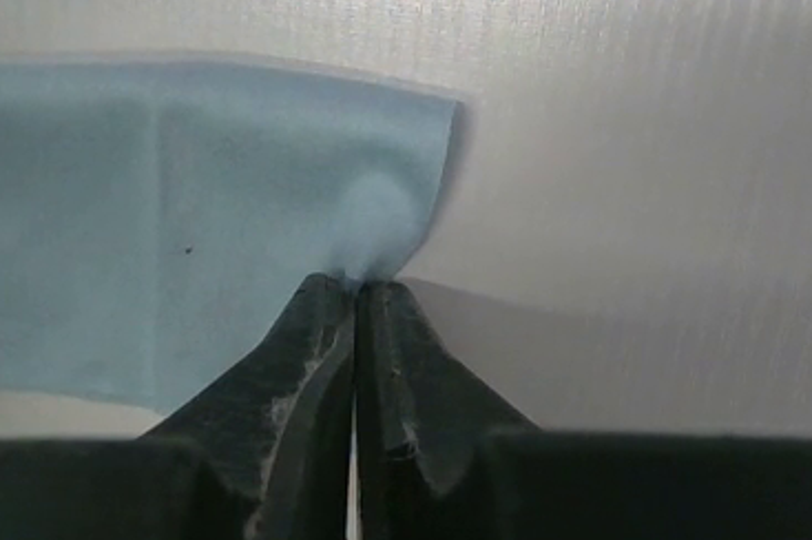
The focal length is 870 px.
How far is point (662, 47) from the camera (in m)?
0.135
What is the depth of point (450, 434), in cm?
8.1
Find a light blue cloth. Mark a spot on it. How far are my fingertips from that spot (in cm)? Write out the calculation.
Where the fingertips would meet: at (356, 303), depth ≈ 14.9 cm
Light blue cloth: at (89, 229), depth ≈ 16.5 cm
Ahead = object depth - fingertip depth = 16.5 - 14.9 = 1.6 cm
Right of the fingertips ≈ -5.1 cm
Down from the fingertips ≈ -1.2 cm
Distance = √(ahead² + right² + down²) = √(1.6² + (-5.1)² + (-1.2)²) = 5.5 cm
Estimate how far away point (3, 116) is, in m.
0.164
